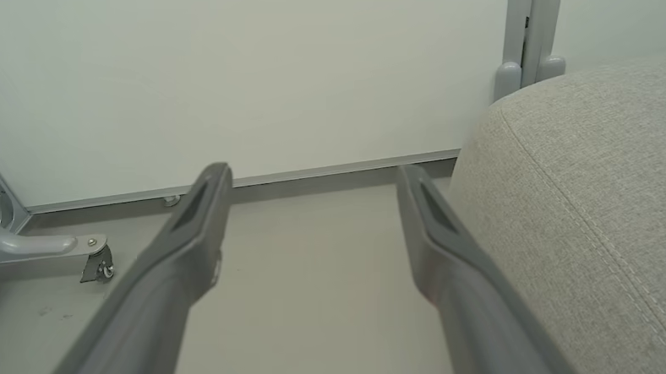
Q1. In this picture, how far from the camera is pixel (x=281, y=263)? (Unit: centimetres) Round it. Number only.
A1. 74

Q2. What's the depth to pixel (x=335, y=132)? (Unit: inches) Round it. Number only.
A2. 30

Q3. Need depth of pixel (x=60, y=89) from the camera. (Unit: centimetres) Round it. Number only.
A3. 66

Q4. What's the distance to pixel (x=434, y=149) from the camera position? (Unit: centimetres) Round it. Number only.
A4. 79

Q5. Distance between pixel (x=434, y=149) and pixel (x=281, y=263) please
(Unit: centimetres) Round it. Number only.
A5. 35

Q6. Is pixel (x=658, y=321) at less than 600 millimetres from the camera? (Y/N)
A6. Y

